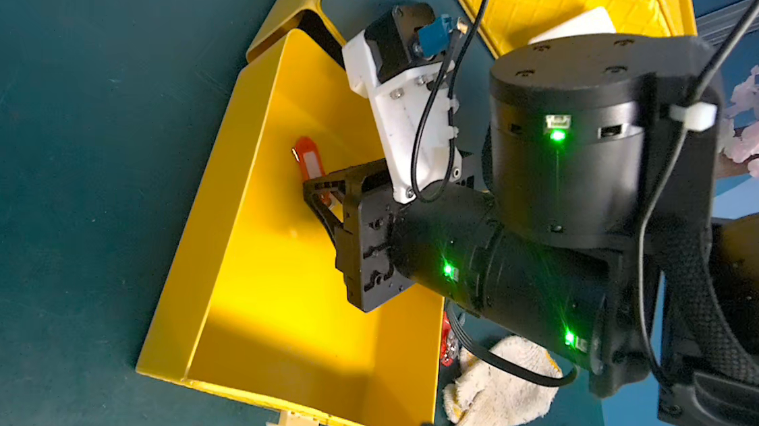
**Question:** how far ahead along the gripper direction is the white glove at (490, 400)
Give it in centimeters. No need to be exact.
**Answer:** 22

**Question:** The white glove at (490, 400): left or right of the hand?
**Answer:** right

